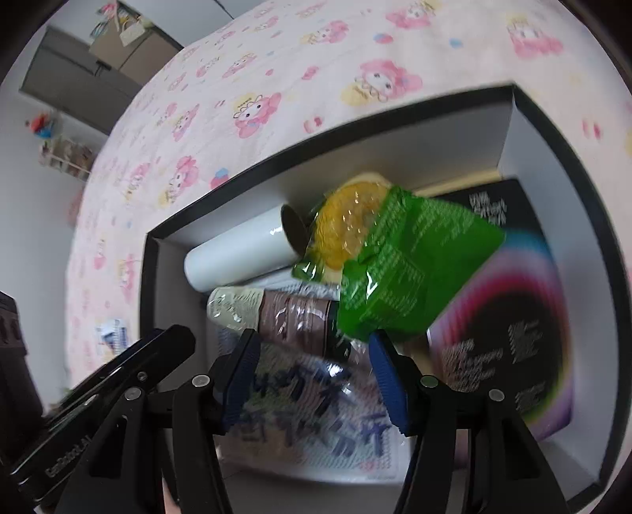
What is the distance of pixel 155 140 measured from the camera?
0.410 metres

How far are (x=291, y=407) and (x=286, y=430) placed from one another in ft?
0.069

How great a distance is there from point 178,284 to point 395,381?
7.60 inches

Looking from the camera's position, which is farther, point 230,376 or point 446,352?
point 446,352

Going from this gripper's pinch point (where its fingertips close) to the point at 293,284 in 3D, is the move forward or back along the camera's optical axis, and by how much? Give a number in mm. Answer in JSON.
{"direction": "forward", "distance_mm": 43}

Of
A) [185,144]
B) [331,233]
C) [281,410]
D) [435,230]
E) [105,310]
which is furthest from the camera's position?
[105,310]

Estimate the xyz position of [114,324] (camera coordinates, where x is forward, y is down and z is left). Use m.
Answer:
(0.332, 0.099, 0.365)

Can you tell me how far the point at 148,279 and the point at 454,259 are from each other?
215 mm

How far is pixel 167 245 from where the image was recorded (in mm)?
186

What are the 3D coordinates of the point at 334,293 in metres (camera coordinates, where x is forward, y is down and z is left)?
(0.151, 0.014, -0.014)

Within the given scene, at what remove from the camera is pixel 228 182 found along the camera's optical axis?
0.137 metres

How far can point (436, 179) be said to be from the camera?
0.496ft

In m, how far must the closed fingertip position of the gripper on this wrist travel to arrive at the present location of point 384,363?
0.049

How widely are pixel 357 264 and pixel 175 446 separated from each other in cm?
10.2

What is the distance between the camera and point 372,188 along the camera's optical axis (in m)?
0.116

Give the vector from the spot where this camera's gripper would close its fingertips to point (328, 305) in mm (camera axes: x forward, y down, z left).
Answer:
(13, -17, -8)

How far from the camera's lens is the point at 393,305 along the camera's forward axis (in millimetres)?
107

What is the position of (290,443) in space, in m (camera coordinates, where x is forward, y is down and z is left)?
(0.147, 0.128, 0.017)

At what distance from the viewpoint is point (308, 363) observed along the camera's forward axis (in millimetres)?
156

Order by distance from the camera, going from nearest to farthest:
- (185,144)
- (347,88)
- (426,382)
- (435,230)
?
(426,382) → (435,230) → (347,88) → (185,144)

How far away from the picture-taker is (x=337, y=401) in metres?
0.142

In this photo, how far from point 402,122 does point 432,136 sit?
0.023 metres

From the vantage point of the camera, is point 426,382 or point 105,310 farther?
point 105,310

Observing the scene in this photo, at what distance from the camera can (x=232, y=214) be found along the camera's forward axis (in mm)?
165

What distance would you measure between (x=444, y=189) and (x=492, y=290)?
8.0 centimetres

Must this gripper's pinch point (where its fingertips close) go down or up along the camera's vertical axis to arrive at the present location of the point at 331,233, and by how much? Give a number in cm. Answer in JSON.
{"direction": "up", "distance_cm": 5.6}
